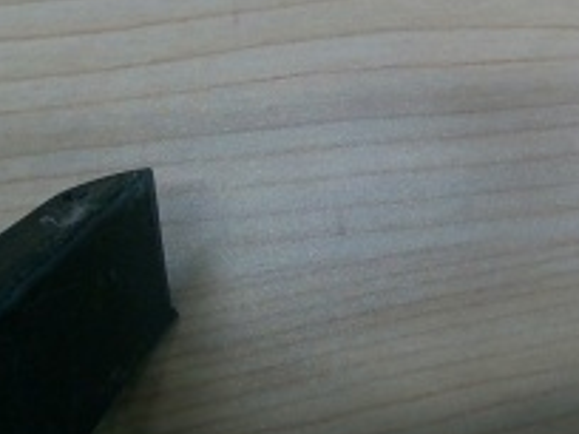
> Pixel [529, 262] to pixel [486, 29], how far (cm)? No need to be exact.
roughly 5 centimetres
> Can you tell how far pixel [554, 100] is from the camera (cm)? No need to be exact.
Pixel [554, 100] sits about 10 centimetres away.
> Please report the distance between the lens and pixel [486, 29]. Use cm. No need to be exact.
About 11 centimetres.
> Pixel [69, 424] and pixel [52, 120]: which one is nearer to the camera?
Pixel [69, 424] sits closer.
> What distance is pixel [478, 361] from the camera at (cm)? No need to be exact.
Estimated at 9 centimetres.
> What's the distance from my viewpoint to pixel [529, 262] (cm)? No need to be exact.
About 9 centimetres from the camera.
